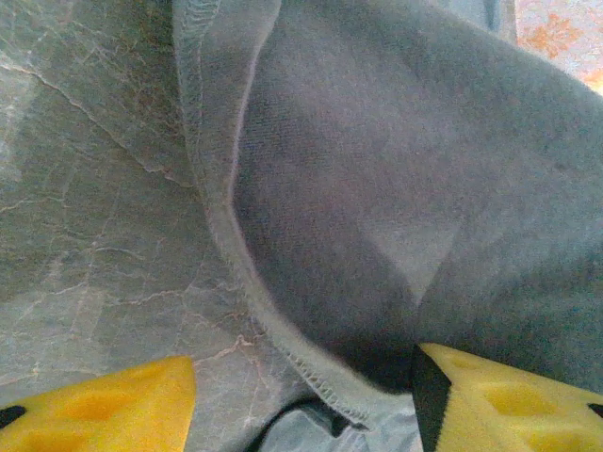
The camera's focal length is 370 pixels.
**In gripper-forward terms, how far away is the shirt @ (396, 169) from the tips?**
1.1 inches

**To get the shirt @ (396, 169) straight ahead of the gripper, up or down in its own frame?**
up

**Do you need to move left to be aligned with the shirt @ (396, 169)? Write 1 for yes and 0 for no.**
0

